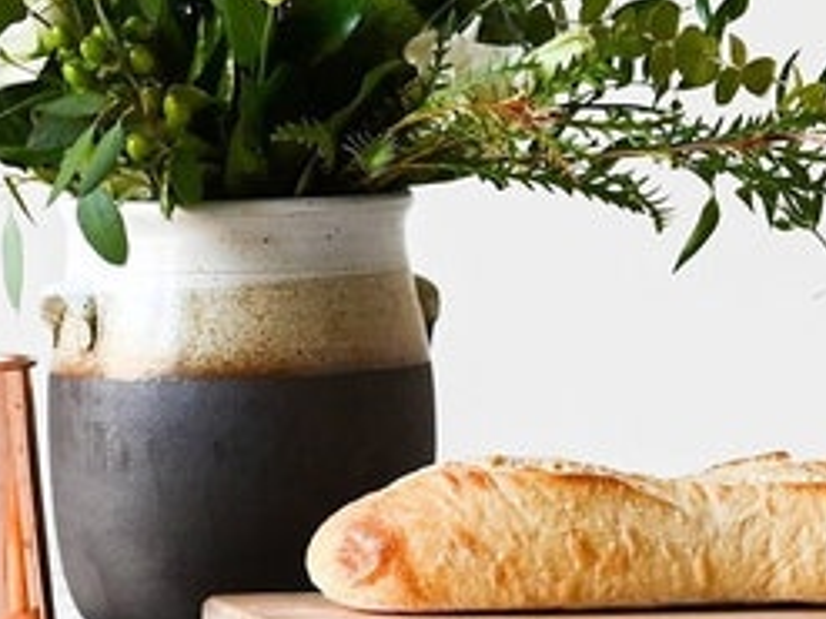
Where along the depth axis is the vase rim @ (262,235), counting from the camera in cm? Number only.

242

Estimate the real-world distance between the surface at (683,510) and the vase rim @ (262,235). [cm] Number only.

22

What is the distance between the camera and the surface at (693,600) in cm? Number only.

230

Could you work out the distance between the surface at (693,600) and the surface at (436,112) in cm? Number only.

23

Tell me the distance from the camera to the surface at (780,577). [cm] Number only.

231

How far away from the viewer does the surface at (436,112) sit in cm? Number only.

238

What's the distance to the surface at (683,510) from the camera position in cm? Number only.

231

